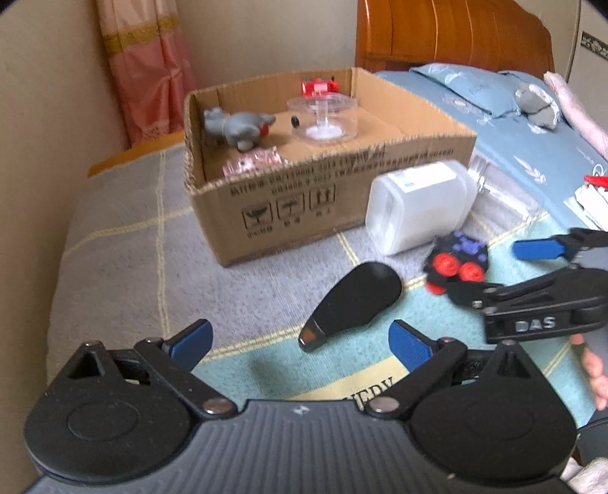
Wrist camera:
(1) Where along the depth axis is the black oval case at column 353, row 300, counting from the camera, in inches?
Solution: Around 7.4 inches
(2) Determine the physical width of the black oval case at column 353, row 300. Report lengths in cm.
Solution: Around 3.3 centimetres
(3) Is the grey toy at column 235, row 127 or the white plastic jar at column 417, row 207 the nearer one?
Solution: The white plastic jar
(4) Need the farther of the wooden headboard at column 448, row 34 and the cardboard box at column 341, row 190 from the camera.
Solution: The wooden headboard
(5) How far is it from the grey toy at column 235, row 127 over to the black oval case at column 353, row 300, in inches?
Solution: Around 8.0 inches
